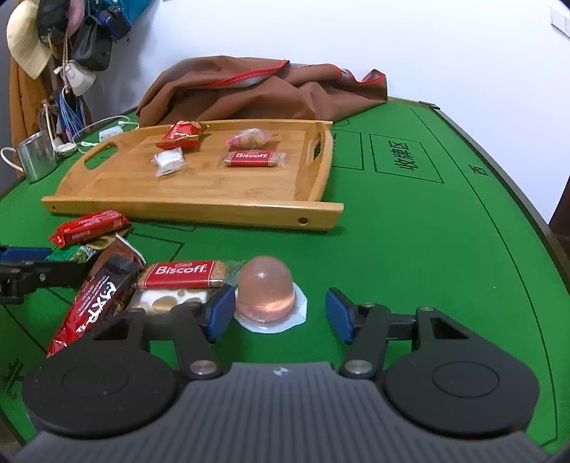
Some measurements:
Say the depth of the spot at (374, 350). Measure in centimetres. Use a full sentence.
The camera is separated from the spot at (374, 350) by 6.5 centimetres.
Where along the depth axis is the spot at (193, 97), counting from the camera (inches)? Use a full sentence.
The distance from the camera to the spot at (193, 97) is 16.2 inches.
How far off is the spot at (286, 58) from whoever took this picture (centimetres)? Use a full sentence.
The spot at (286, 58) lies at roughly 73.2 centimetres from the camera.
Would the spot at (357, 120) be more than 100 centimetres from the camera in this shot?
nope
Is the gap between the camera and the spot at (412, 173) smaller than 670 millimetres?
yep
